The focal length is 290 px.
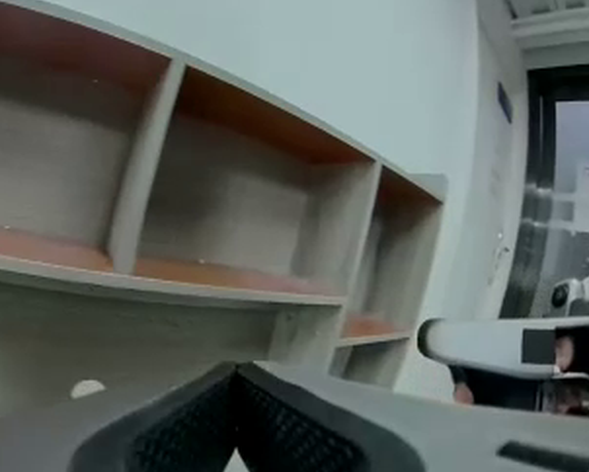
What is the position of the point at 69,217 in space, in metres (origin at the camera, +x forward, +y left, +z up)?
(0.292, 0.272, 0.021)

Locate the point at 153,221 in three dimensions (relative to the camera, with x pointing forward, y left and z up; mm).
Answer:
(363, 188, 19)

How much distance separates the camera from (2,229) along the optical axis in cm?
23.1

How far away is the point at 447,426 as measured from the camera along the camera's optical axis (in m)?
0.065

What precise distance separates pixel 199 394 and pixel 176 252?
1.117ft

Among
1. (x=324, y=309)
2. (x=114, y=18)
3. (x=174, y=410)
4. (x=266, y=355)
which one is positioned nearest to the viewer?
(x=174, y=410)

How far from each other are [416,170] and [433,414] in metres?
0.799

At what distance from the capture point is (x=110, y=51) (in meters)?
0.215

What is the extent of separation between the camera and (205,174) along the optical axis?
40.3 centimetres

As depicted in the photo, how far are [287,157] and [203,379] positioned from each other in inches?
17.33

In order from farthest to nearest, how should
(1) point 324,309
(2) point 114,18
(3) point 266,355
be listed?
1. (3) point 266,355
2. (1) point 324,309
3. (2) point 114,18

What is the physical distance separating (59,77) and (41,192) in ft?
0.474

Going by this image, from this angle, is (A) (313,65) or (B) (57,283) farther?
(A) (313,65)

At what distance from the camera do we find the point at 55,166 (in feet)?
0.891

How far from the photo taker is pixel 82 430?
0.052m

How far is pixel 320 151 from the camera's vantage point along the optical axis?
44.3 cm

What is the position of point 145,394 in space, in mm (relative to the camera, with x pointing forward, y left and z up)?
(73, 42, -48)

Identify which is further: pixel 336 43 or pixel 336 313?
pixel 336 43

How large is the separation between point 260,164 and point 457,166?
81.3 cm

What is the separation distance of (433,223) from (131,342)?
0.602 m

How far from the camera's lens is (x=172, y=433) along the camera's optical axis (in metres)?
0.067

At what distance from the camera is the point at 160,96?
22.8cm
